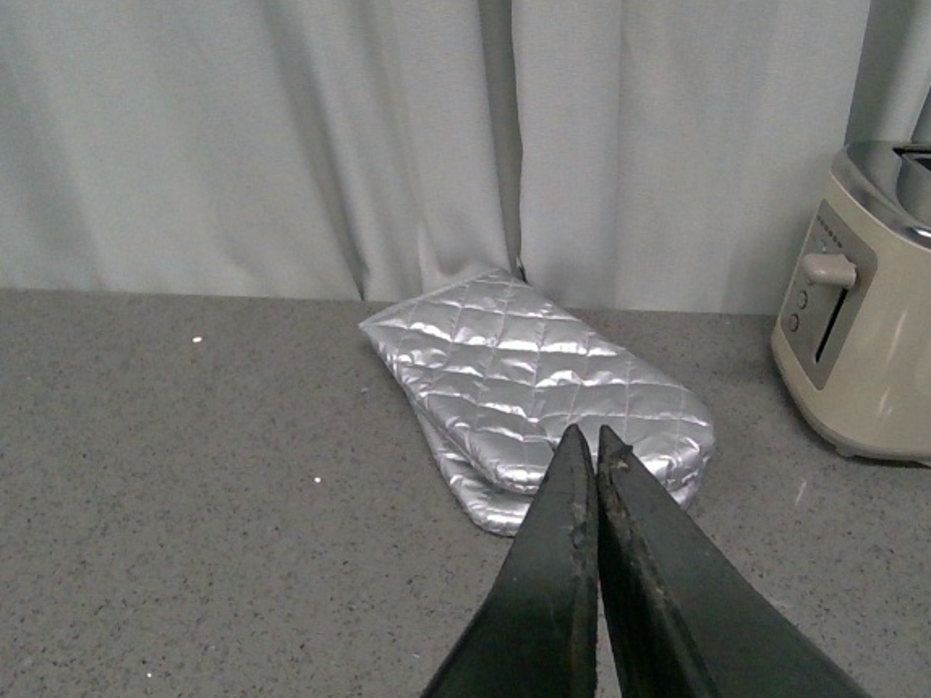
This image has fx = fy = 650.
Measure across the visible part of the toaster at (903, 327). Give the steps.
Real span ≈ 22.1 cm
Opposite edges: (903, 146), (903, 459)
Apparent span = 459 − 146 = 313 px
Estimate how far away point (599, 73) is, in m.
0.473
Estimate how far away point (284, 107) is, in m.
0.510
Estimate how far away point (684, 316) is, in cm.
61.8
